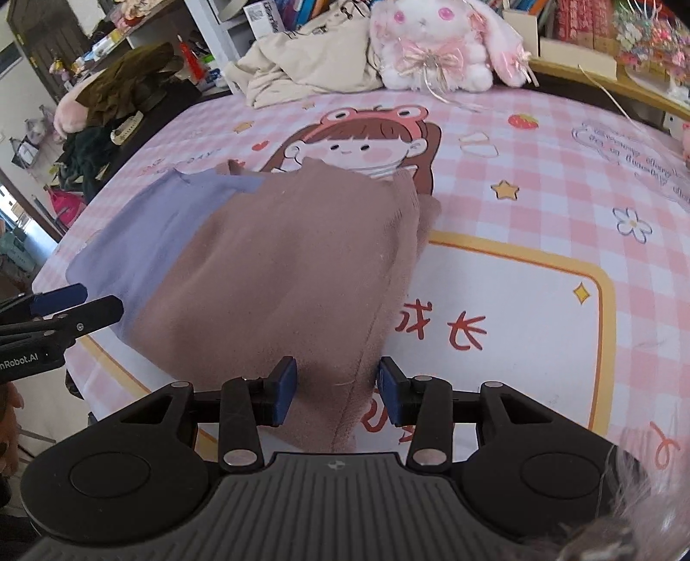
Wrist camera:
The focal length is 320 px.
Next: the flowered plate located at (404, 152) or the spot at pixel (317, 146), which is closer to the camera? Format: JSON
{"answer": null}
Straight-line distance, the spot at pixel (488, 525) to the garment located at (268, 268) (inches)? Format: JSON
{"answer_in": 7.3}
